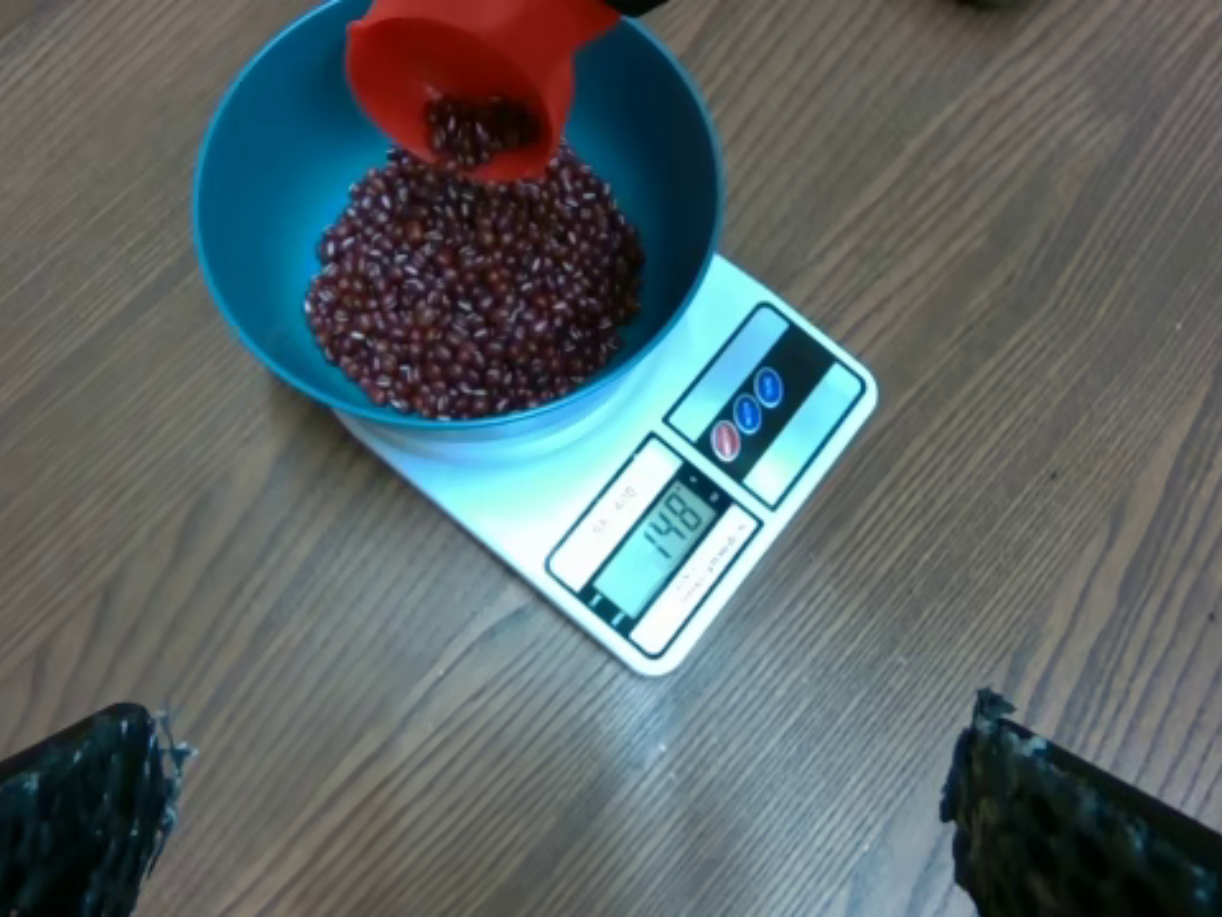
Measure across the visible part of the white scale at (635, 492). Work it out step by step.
Actual span ~ 14.9 cm
Opposite edges: (498, 553), (737, 271)
Span in the image = sqrt((737 - 498)**2 + (553 - 271)**2) = 370 px
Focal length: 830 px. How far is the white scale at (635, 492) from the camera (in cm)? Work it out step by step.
Distance = focal length * actual span / span in the image = 830 * 14.9 / 370 = 33.4 cm
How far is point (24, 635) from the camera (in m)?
0.319
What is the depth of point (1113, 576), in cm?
32.4
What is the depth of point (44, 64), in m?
0.399
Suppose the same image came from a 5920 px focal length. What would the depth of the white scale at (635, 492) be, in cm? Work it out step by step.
Distance = focal length * actual span / span in the image = 5920 * 14.9 / 370 = 238.4 cm
